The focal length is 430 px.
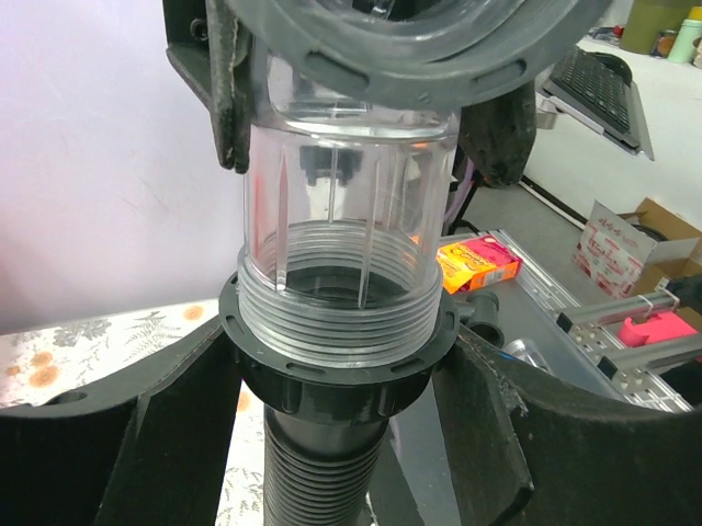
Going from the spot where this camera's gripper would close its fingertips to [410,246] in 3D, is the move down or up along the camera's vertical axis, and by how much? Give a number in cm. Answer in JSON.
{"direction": "up", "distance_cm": 2.3}

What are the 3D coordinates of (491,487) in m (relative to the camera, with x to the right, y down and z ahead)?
(0.031, 0.045, 0.087)

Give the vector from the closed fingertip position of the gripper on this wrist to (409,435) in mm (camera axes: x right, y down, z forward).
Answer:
(95, 216, 445)

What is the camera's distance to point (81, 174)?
0.645m

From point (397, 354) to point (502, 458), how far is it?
0.034 meters

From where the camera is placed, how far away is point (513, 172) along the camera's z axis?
0.082 meters

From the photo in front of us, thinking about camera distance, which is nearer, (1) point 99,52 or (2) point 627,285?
(1) point 99,52

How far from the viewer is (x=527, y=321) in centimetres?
79.2

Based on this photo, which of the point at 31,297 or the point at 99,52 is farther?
the point at 31,297

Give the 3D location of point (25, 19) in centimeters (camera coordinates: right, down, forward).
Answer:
(-38.8, -30.4, 52.2)

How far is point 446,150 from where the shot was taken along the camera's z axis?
0.306 ft

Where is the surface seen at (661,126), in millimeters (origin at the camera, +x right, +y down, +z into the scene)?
(1447, -636, 1923)

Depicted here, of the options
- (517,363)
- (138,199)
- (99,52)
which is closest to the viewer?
(517,363)

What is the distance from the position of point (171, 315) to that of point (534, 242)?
2049 millimetres

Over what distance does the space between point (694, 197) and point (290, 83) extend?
2.327 meters

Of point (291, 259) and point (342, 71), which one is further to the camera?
point (291, 259)

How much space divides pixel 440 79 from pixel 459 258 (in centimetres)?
84.9

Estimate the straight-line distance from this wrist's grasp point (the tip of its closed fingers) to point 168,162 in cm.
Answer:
61.9

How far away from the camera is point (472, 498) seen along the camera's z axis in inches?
3.96

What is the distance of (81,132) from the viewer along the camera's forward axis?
24.04 inches

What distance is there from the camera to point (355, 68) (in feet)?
0.213

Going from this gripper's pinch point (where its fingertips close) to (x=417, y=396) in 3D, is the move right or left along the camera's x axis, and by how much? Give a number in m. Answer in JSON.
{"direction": "right", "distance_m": 0.021}

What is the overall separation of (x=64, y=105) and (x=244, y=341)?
2.113 feet

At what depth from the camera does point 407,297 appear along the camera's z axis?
0.107 m

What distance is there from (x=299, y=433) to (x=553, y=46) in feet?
0.350

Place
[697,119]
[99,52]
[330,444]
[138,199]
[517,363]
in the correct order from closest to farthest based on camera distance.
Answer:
[517,363]
[330,444]
[99,52]
[138,199]
[697,119]

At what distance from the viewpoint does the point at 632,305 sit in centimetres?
80.5
